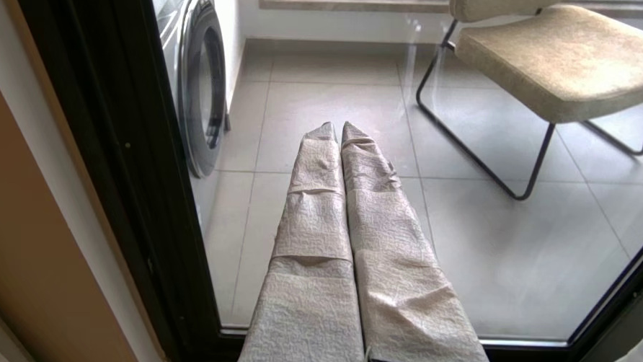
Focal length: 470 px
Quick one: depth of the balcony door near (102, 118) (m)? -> 0.61 meters.
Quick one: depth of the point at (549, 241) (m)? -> 1.38 meters.
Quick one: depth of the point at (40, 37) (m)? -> 0.50 meters.
